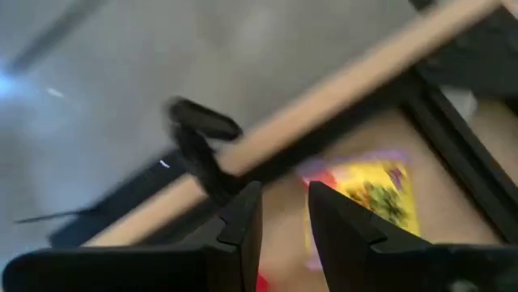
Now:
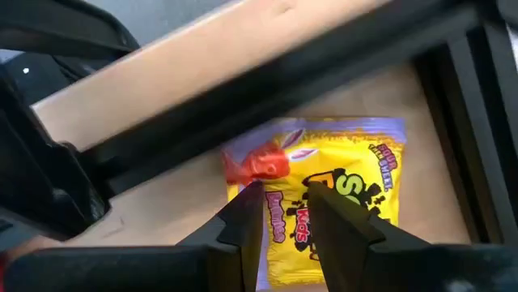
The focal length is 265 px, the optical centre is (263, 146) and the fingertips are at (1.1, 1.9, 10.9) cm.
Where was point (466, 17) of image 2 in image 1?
[414, 86]
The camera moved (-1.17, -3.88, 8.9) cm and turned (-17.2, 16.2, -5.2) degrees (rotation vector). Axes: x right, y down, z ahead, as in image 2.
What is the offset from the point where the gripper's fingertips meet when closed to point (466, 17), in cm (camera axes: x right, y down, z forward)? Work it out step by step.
In image 1: (414, 86)
Lens distortion: small
Without the rotation = (414, 86) rotated by (17.2, -16.2, 5.2) degrees = (345, 18)
Disparity in x = 345 - 466 = -121 px
Pixels from centre = 345 - 263 = 82 px
Depth = (focal length · move right - pixels from centre · move ahead) / disparity = (265 · (-1.17) - 82 · 8.9) / (-121) = (-310.05 - 729.8) / (-121) = -1039.85 / (-121) = 8.6 cm
Right of the camera = (x - centre x) · depth / focal length = (466 - 263) · 8.6 / 265 = 6.6 cm
Down from the camera = (y - centre y) · depth / focal length = (17 - 146) · 8.6 / 265 = -4.2 cm
Offset = (right, down, depth) - fingertips = (6.6, -4.2, 8.6) - (1.1, 1.9, 10.9) = (5.5, -6.1, -2.3) cm
Would closing now pinch that exact spot? no
